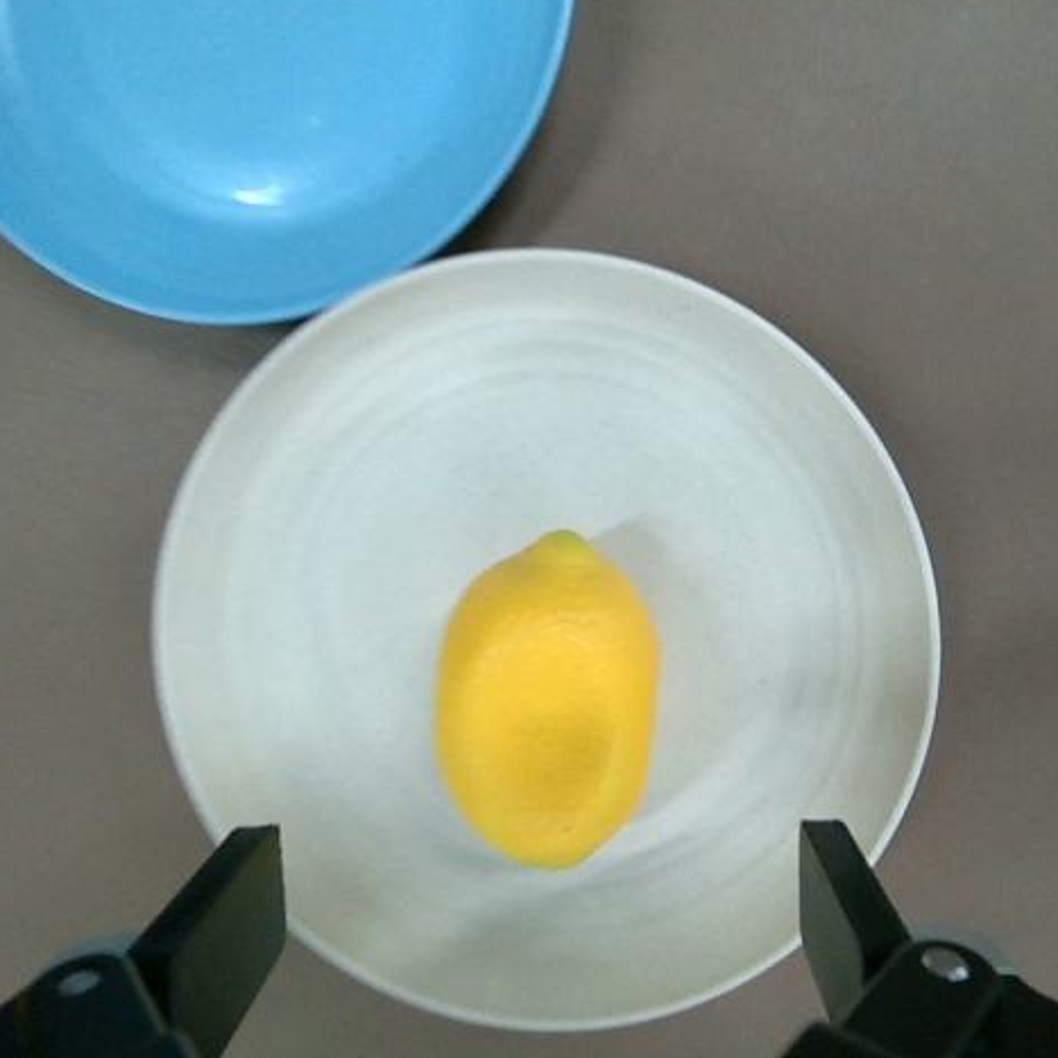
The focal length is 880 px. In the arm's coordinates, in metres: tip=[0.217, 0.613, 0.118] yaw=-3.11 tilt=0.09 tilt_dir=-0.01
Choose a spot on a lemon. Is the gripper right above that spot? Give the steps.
Lemon: pixel (551, 644)
Going straight down, the gripper lands at: (573, 737)
Gap right in the image ~ -0.005 m
Gap up in the image ~ 0.023 m
Image right, in the arm's axes = (cos(yaw), sin(yaw)) = (cos(-3.11), sin(-3.11)) = (-1.000, -0.032)
Image up, in the arm's axes = (-sin(yaw), cos(yaw)) = (0.032, -1.000)
Move = gap right * image right + gap up * image up = -0.005 * (-1.000, -0.032) + 0.023 * (0.032, -1.000) = (0.006, -0.023) m
New position = tip + move = (0.217, 0.613) + (0.006, -0.023) = (0.223, 0.590) m
Length of the move = sqrt(0.006**2 + (-0.023)**2) = 0.024 m
Lined up (within 0.02 m)? 0.024 >= 0.02, so no
